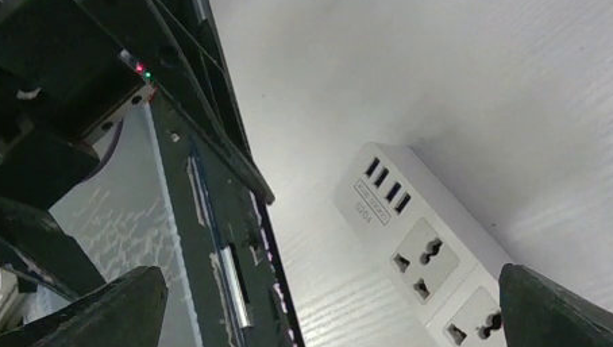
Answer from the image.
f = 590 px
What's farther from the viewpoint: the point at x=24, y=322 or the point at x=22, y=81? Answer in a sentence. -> The point at x=24, y=322 sits farther back.
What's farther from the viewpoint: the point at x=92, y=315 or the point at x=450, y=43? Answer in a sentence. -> The point at x=450, y=43 sits farther back.
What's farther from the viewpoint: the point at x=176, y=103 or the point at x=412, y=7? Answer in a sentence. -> The point at x=412, y=7 sits farther back.
